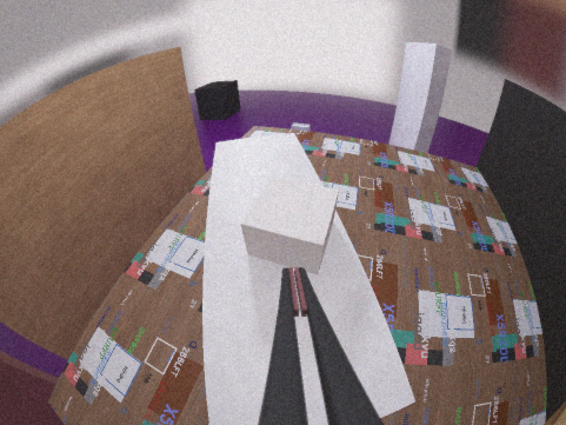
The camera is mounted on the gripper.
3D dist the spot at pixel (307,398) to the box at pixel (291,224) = 216 millimetres.
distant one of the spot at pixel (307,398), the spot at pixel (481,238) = The spot at pixel (481,238).
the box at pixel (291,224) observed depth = 288 millimetres.
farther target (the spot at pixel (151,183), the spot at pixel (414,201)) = The spot at pixel (151,183).
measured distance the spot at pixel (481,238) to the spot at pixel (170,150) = 911 millimetres.
